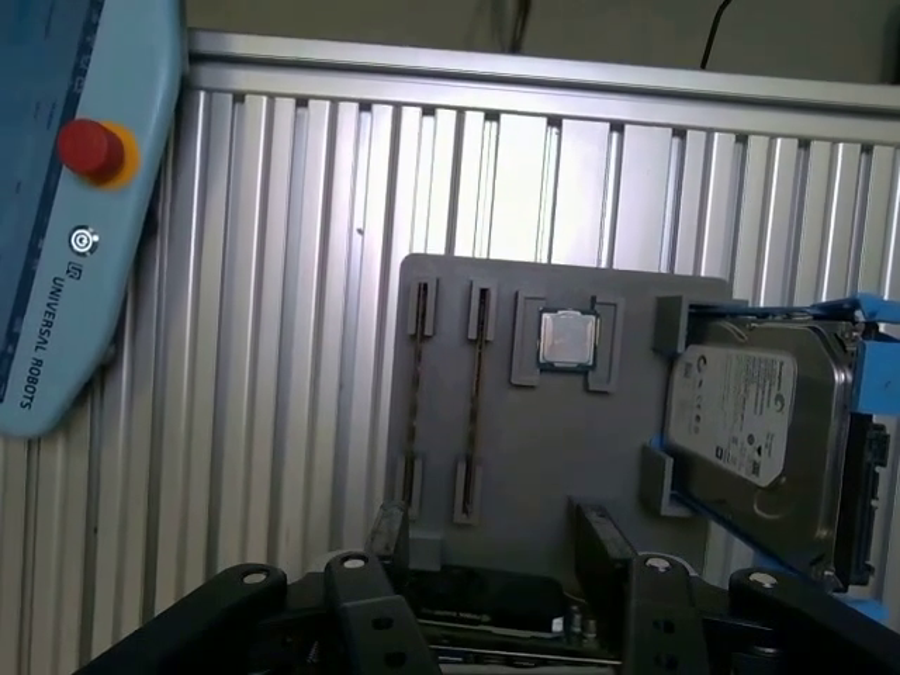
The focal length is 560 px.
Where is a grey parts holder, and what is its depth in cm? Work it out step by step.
Position in the image: (536, 436)
Opposite edges: (391, 407), (658, 430)
Span in the image = sqrt((658 - 391)^2 + (430 - 407)^2) = 268 px
True span: about 16.7 cm
Depth = focal length * true span / span in the image = 560 * 16.7 / 268 = 34.9 cm
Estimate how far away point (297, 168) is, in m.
0.344
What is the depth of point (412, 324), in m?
0.326
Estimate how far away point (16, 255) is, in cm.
31.3
